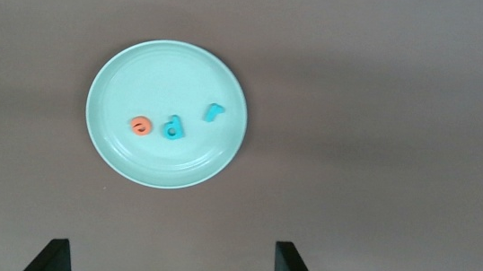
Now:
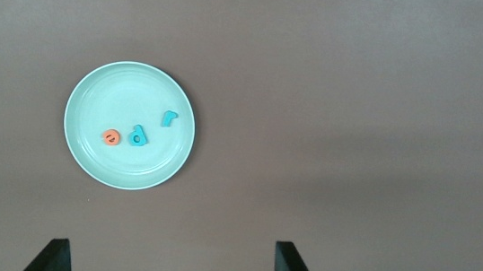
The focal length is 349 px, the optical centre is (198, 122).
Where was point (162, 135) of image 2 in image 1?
[202, 131]
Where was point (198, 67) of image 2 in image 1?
[260, 56]
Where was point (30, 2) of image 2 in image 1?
out of view
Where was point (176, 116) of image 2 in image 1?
[223, 110]
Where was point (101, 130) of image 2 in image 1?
[130, 116]
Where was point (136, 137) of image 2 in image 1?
[170, 129]
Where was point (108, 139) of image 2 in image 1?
[137, 128]
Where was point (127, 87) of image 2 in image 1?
[168, 69]
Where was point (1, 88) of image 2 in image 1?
[5, 49]
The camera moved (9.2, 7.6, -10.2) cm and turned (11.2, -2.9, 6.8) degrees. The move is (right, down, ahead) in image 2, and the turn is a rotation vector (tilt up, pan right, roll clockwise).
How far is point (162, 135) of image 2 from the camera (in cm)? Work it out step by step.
Same point in image 1: (202, 131)
Lens distortion: small
Corrected for the turn = (202, 131) rotated by (-11.2, 2.9, -6.8) degrees = (225, 199)
Disparity in y = 199 - 135 = 64 px
Pixels from centre = 199 - 122 = 77 px
Depth = (focal length * move down - pixels from centre * move ahead) / disparity = (349 * 7.6 - 77 * (-10.2)) / 64 = (2652.4 - (-785.4)) / 64 = 3437.8 / 64 = 53.7 cm
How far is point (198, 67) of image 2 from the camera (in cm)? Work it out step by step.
Same point in image 1: (260, 56)
Lens distortion: small
Corrected for the turn = (260, 56) rotated by (-11.2, 2.9, -6.8) degrees = (273, 117)
Disparity in x = 273 - 198 = 75 px
Pixels from centre = 273 - 198 = 75 px
Depth = (focal length * move right - pixels from centre * move ahead) / disparity = (349 * 9.2 - 75 * (-10.2)) / 75 = (3210.8 - (-765)) / 75 = 3975.8 / 75 = 53.0 cm
